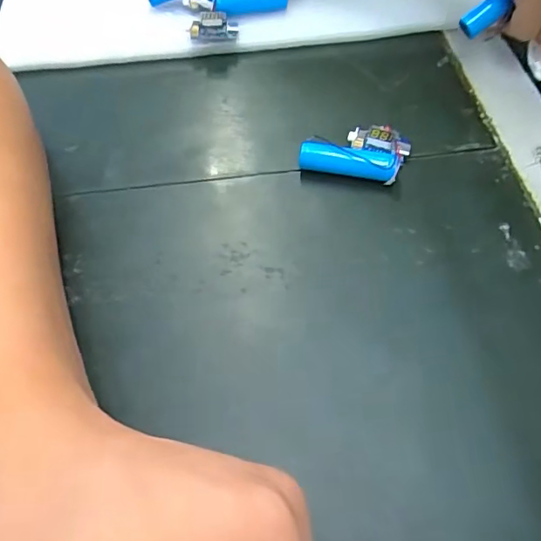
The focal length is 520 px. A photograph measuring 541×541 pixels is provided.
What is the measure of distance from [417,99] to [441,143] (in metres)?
0.040

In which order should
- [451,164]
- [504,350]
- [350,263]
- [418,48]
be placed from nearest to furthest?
[504,350]
[350,263]
[451,164]
[418,48]

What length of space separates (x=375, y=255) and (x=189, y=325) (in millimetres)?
92

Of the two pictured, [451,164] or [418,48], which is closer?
[451,164]

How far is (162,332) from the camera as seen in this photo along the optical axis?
0.755ft

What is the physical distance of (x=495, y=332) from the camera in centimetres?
22.2

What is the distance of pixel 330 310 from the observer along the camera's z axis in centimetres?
23.0

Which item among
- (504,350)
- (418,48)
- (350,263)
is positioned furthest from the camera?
(418,48)

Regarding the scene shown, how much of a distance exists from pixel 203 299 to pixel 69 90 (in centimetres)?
18.6

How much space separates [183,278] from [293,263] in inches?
2.04

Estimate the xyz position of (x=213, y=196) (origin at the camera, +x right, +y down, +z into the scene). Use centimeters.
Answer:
(-3.0, -3.8, 26.9)

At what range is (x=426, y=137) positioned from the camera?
287 millimetres

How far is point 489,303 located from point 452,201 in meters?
0.057

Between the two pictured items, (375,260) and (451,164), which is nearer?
(375,260)

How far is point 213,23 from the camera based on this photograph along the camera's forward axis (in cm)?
32.5

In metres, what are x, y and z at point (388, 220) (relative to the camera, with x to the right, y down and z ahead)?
(0.059, -0.025, 0.257)

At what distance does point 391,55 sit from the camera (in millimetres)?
336

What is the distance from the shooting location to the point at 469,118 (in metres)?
0.297

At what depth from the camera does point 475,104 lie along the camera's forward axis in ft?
0.999

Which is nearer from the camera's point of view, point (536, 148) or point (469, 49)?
point (536, 148)

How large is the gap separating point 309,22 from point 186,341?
0.780ft

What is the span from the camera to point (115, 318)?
232 millimetres

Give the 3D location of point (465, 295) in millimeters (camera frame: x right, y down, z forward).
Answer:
(87, 11, 232)
